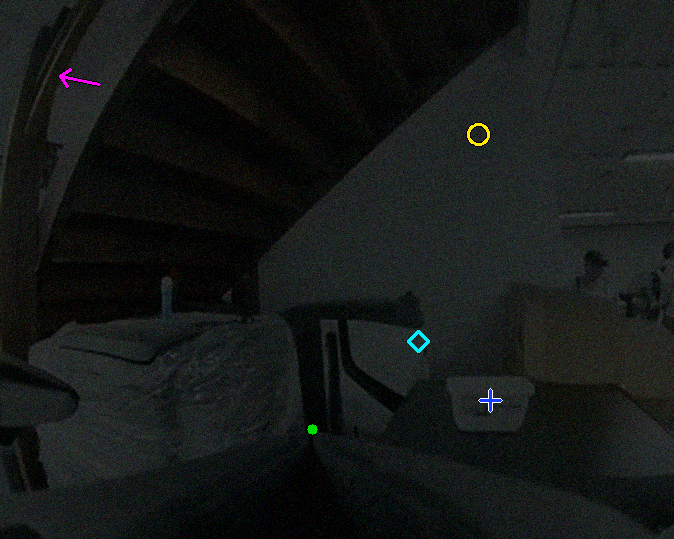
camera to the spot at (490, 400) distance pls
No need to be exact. 0.5 m
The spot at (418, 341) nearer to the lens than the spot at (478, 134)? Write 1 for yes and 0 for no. 1
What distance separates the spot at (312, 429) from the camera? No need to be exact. 1.1 m
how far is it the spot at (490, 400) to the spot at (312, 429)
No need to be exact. 0.8 m
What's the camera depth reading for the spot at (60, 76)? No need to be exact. 0.7 m
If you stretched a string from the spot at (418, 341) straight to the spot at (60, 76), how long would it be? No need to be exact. 1.7 m
